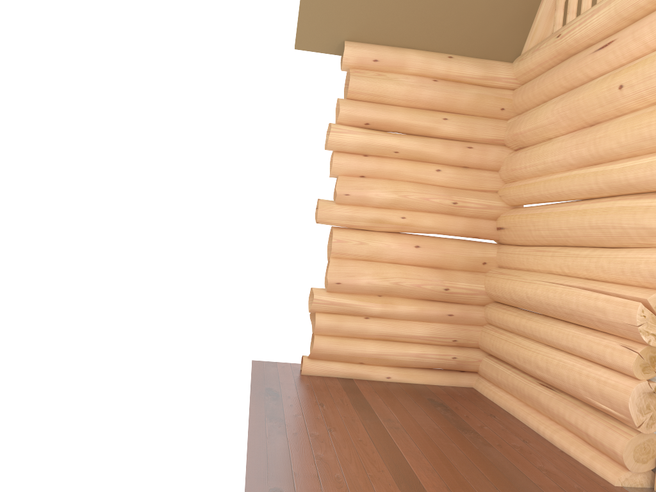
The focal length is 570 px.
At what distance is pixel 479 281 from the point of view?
7.60 meters

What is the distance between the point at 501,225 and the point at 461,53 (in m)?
2.35

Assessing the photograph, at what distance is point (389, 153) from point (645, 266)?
3561 mm

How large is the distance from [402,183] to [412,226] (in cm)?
58

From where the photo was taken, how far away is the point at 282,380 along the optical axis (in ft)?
23.1

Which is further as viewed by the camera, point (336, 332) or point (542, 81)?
point (336, 332)

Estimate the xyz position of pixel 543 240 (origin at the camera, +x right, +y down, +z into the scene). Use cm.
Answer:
(247, -6, 650)

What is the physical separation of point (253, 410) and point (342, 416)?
2.96 ft

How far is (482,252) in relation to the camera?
7.66m

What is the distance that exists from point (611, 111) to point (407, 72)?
9.23 ft

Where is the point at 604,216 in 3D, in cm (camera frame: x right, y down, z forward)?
(257, -27, 528)

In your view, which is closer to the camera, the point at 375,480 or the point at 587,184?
the point at 375,480

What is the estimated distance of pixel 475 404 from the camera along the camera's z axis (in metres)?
6.77

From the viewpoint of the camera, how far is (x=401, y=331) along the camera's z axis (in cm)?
753

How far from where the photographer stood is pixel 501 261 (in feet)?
24.6

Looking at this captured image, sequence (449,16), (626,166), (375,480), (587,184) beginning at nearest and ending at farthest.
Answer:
(375,480), (626,166), (587,184), (449,16)

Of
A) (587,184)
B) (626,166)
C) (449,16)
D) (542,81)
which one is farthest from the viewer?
(449,16)

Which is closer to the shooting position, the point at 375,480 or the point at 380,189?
the point at 375,480

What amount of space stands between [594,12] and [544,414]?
4152 mm

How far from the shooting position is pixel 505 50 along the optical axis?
24.7ft

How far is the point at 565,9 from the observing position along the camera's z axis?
284 inches

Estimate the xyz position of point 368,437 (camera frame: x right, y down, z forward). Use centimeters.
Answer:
(37, 176, 521)

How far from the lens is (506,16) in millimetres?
7249
